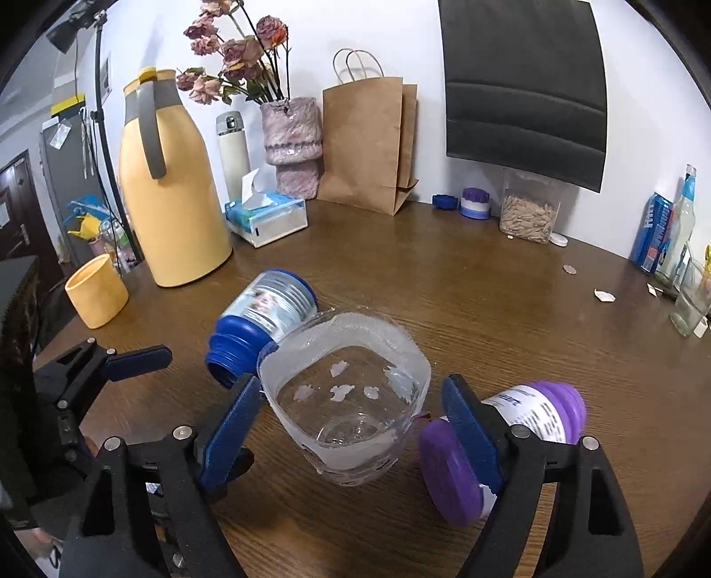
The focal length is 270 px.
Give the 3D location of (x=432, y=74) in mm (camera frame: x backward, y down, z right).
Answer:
(-363, -426, 151)

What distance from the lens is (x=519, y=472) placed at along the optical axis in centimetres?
5.1

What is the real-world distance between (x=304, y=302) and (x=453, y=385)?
140 millimetres

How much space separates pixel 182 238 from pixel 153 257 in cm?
5.9

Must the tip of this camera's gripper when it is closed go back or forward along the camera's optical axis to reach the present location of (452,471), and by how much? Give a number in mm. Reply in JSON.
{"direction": "back", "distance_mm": 34}

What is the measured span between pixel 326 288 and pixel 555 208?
1.255ft

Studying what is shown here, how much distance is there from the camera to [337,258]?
0.357 m

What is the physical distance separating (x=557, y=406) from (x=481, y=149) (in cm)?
36.3

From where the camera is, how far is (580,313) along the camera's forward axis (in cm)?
23.9

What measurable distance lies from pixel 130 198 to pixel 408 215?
451mm

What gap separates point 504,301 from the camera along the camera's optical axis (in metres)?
0.267

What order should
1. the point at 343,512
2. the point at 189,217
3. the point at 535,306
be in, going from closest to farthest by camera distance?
1. the point at 343,512
2. the point at 535,306
3. the point at 189,217

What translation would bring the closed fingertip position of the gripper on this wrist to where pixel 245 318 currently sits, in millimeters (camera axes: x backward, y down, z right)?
(-48, -25, -74)

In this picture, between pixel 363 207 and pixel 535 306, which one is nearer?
pixel 535 306

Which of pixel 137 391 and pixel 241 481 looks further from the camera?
pixel 137 391

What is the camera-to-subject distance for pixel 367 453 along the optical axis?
9.1 cm

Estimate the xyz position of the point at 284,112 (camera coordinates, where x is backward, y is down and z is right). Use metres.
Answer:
(-0.432, -0.372, -0.131)

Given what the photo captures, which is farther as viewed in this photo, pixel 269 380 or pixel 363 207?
pixel 363 207

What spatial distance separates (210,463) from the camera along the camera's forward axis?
61 millimetres

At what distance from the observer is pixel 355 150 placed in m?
0.460

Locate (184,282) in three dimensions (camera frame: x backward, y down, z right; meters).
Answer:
(-0.332, -0.027, -0.235)

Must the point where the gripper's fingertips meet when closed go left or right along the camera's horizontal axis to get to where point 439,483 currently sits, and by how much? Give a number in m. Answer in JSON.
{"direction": "right", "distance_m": 0.043}

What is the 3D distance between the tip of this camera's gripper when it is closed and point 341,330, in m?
0.024

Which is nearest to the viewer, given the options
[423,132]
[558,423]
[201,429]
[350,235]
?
[201,429]

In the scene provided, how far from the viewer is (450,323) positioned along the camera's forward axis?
0.248 meters

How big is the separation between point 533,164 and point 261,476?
460mm

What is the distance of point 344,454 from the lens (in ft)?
0.284
